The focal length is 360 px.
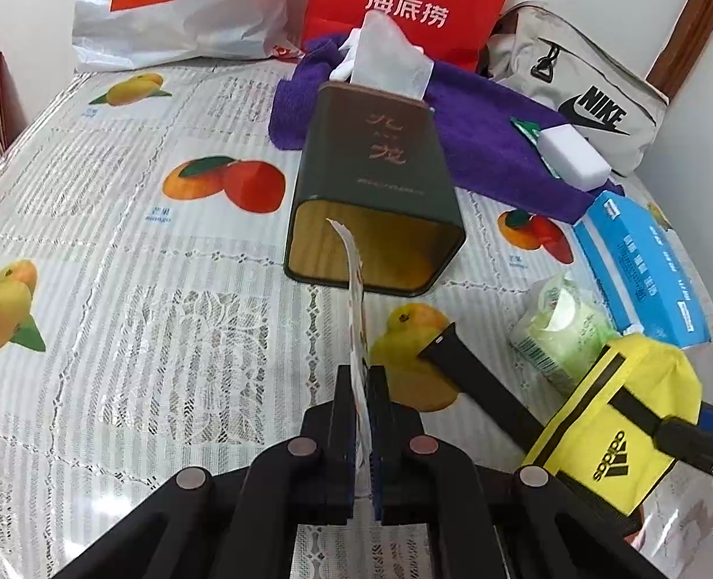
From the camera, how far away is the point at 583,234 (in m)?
0.280

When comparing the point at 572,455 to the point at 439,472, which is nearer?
the point at 439,472

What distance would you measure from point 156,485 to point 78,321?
0.092 metres

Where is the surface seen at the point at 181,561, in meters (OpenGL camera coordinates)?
(-0.031, -0.049, -0.044)

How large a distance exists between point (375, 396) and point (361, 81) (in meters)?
0.252

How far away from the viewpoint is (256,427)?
141 mm

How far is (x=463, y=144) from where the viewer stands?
0.246 meters

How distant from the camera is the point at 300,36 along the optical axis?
0.360 meters

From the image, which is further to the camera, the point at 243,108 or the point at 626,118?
the point at 626,118

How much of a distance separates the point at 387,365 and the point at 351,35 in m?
0.309

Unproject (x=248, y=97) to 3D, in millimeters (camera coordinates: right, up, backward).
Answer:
(-99, 175, -279)

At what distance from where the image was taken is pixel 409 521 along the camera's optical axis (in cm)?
6.7

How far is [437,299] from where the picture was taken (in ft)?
0.676

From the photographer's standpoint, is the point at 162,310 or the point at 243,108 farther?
the point at 243,108

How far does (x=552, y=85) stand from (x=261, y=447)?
1.704ft

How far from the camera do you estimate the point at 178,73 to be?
11.17 inches

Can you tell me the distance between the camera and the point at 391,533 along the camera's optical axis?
12.8 centimetres

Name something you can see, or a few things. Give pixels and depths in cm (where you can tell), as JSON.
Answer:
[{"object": "bench", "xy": [93, 324], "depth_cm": 14.3}, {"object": "dark green rectangular tin", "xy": [376, 208], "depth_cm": 14.5}, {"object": "thin white printed sachet", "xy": [354, 301]}]
